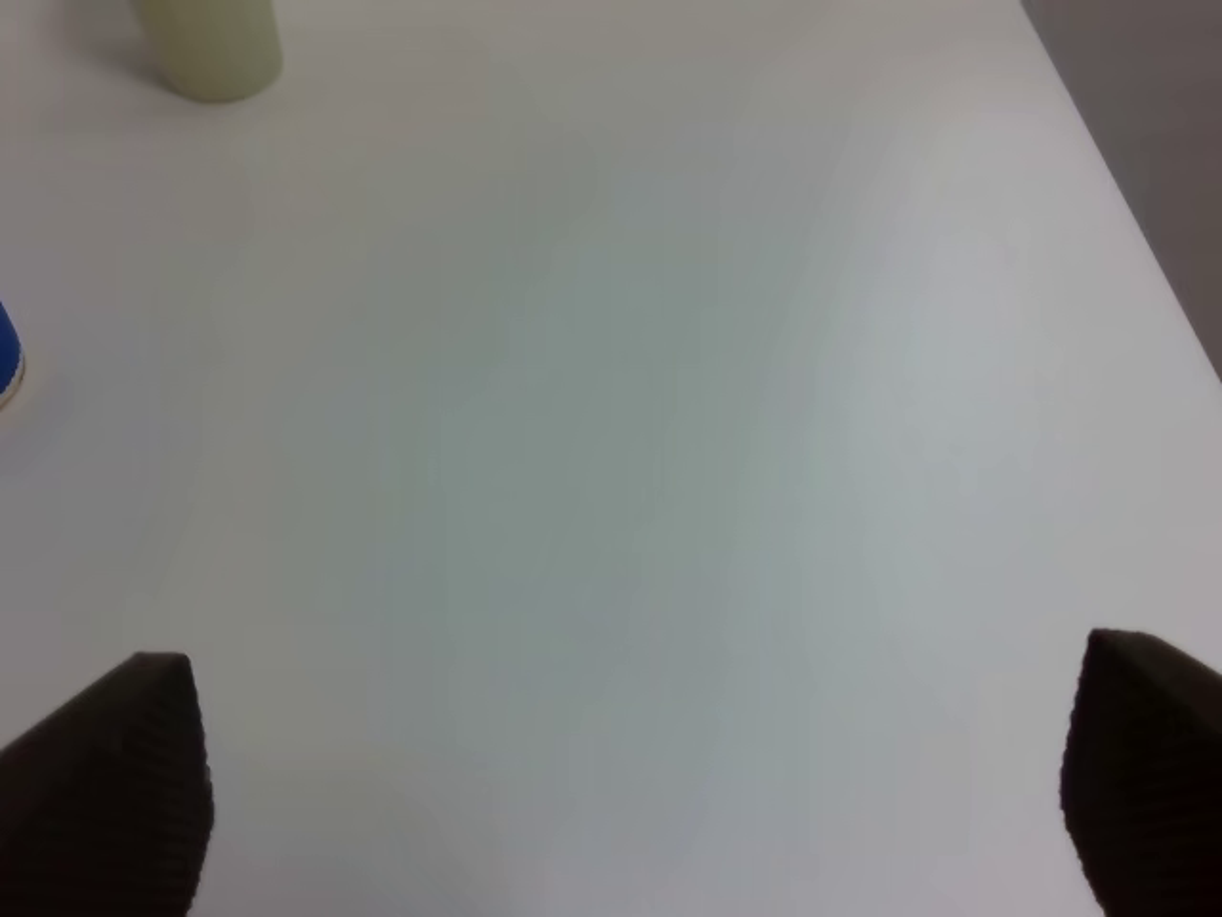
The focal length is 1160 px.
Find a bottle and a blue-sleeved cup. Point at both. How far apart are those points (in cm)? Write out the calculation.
Bottle: pixel (214, 46), depth: about 49.3 cm
Blue-sleeved cup: pixel (10, 348), depth: about 39.6 cm
Difference in the image plane: about 14.1 cm
Depth difference = 49.3 - 39.6 = 9.7 cm
Total distance = sqrt(difference in the image plane^2 + depth difference^2) = sqrt(14.1^2 + 9.7^2) = 17.1 cm
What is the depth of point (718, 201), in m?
0.489
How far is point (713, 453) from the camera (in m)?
0.405
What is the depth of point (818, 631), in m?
0.363
